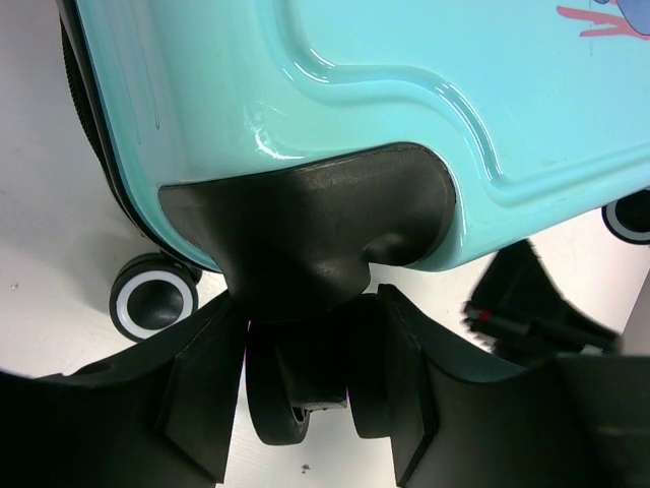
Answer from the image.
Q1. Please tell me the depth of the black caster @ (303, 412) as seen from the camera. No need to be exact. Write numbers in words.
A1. Fourteen centimetres

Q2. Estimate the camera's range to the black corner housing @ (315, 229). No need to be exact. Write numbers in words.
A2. Ten centimetres

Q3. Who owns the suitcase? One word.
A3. Unknown

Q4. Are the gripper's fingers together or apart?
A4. Apart

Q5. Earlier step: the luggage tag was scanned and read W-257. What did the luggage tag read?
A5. W-257

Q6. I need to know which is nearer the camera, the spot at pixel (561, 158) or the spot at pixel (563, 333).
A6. The spot at pixel (561, 158)

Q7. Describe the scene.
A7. A glossy turquoise suitcase with black wheels is seen against a pale surface. Black gripper fingers reach in from the bottom, on either side of the wheel at its black corner piece. A blurry dark object with a bit of red is at the right.

